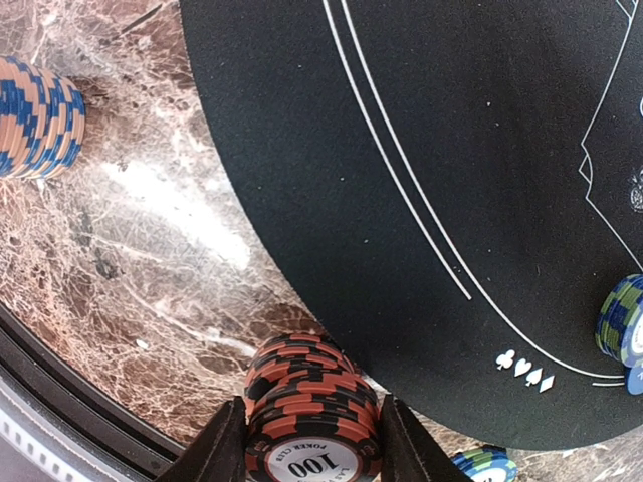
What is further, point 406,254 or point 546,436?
point 546,436

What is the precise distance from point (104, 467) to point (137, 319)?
0.367 ft

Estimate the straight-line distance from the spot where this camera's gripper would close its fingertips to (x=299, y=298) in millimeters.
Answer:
39

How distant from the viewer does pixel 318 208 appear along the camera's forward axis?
0.104 m

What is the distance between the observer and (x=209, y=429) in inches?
2.87

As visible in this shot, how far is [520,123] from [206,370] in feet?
0.470

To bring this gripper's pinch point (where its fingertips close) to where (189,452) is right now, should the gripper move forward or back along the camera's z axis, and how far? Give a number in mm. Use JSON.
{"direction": "back", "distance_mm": 30}

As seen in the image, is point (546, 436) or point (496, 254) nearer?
point (496, 254)

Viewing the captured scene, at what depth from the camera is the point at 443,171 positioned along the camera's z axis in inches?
3.92

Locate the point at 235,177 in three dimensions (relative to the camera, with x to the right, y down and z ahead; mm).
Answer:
(-23, -20, 101)

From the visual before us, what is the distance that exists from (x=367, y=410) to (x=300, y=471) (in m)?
0.025

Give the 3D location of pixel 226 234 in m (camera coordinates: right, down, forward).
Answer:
(-0.028, -0.002, 0.108)

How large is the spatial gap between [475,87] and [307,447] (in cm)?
11.3

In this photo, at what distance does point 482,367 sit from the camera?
4.63 inches

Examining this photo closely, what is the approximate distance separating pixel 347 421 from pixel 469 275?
6.3 centimetres

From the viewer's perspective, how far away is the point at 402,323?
11.3cm

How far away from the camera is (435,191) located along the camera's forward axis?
10.1 centimetres

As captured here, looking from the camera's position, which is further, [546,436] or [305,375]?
[546,436]

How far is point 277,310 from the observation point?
115mm

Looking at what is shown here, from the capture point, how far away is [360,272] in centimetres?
10.9

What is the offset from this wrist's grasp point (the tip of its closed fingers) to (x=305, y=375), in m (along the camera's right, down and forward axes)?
(-0.002, -0.014, 0.001)

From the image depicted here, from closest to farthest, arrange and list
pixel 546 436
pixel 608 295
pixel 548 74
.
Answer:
pixel 548 74 → pixel 608 295 → pixel 546 436

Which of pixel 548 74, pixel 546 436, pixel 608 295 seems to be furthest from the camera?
pixel 546 436

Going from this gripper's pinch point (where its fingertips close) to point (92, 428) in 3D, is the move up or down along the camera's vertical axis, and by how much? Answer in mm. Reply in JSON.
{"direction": "down", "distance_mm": 45}

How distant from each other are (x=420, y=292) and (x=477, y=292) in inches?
0.85

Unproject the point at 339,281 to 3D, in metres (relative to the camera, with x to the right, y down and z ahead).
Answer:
(0.008, 0.013, 0.109)

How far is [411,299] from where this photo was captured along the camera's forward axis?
0.111 m
